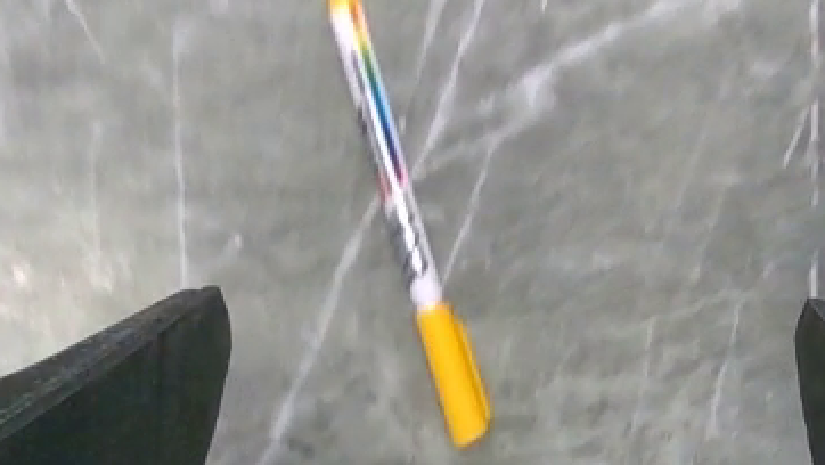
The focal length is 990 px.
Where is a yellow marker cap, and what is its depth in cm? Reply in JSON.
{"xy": [443, 333], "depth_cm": 30.0}
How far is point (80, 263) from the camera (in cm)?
27.0
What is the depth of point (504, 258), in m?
0.316
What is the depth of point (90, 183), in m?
0.274
